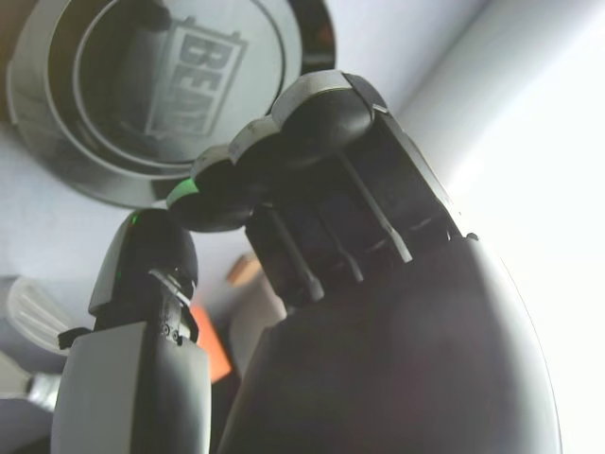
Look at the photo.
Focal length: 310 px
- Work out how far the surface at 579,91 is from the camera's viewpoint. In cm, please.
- 22.1 centimeters.
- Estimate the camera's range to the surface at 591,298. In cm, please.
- 27.0 centimeters.
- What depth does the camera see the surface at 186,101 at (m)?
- 0.159 meters.
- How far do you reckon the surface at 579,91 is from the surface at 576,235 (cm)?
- 11.6 centimeters.
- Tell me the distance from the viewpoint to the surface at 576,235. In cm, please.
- 25.8 centimeters.
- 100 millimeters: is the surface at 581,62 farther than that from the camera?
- Yes.
